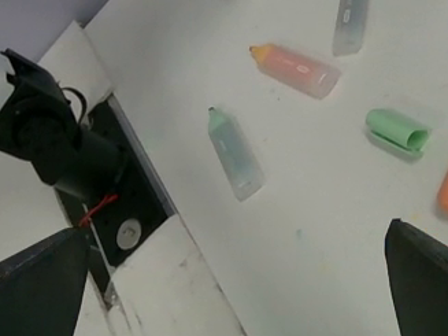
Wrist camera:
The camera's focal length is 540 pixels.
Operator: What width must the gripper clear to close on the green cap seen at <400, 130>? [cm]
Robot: 2.3 cm
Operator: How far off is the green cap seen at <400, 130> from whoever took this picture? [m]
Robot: 0.359 m
